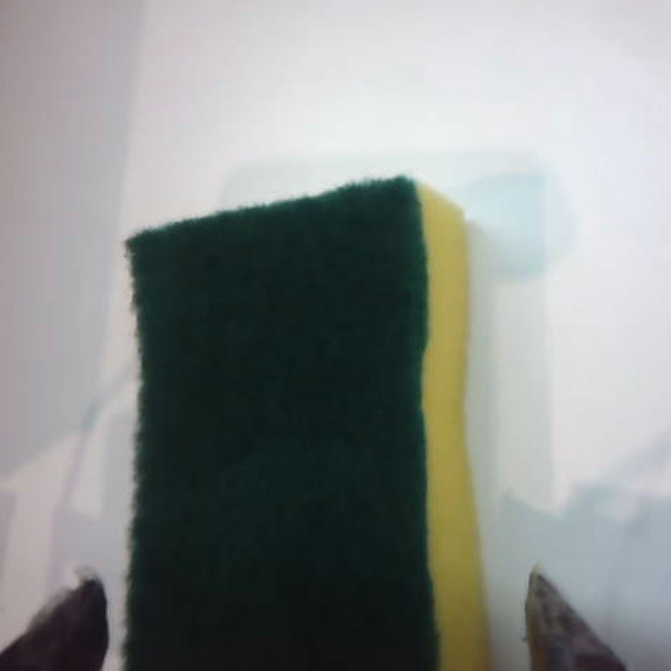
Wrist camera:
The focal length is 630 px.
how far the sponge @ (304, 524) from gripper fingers Approximately 25 mm.
